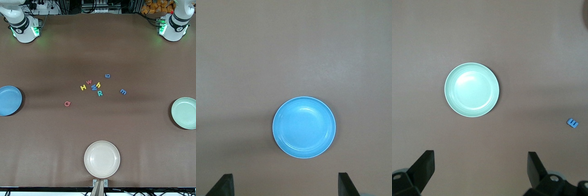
(1) how far the bare round dish seen at x=304, y=127 from gripper fingers
In cm, please.
Solution: About 40.7 centimeters from the bare round dish seen at x=304, y=127.
